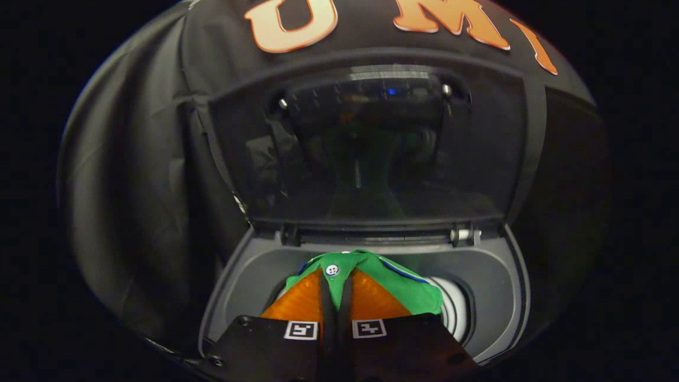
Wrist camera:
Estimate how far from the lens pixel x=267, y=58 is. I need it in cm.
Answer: 43.9 centimeters
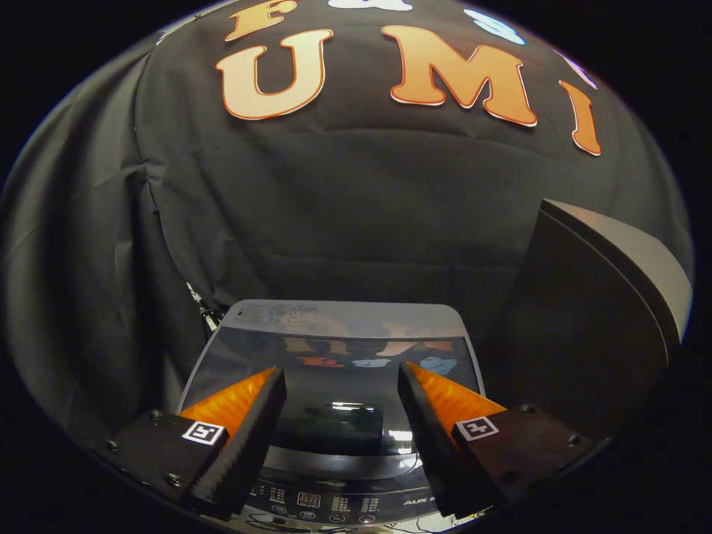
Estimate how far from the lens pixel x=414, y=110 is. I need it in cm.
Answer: 42.0 centimeters
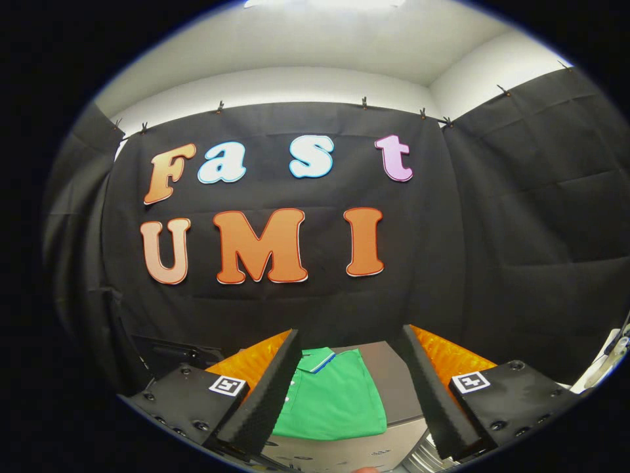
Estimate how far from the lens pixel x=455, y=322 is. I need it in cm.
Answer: 86.1 centimeters
